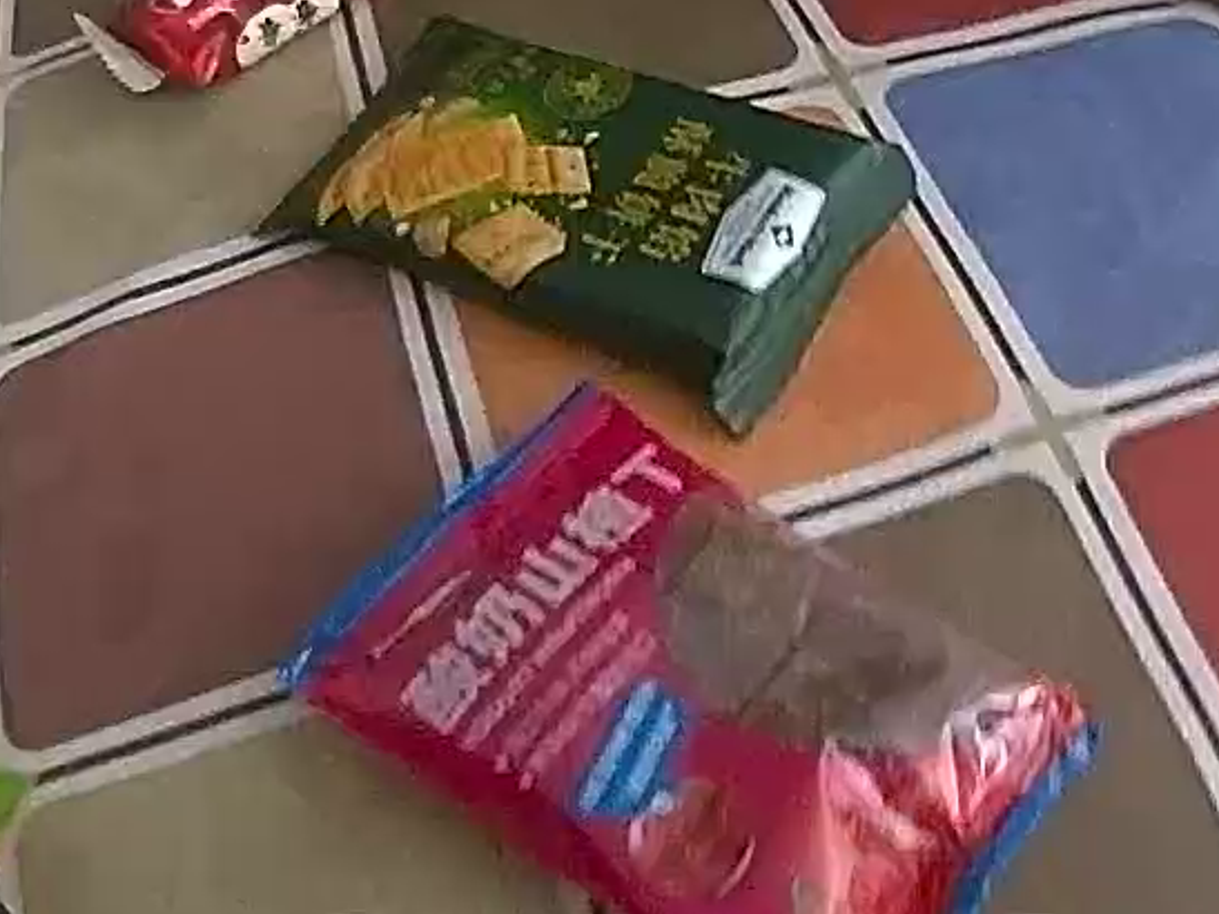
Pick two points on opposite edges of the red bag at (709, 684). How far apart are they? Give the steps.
True span ~ 4.7 cm
Edges: (580, 886), (803, 539)
Span in pixels = sqrt((803 - 580)**2 + (886 - 539)**2) = 412 px
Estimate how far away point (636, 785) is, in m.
0.142
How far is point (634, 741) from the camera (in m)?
0.144
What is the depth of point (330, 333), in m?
0.194
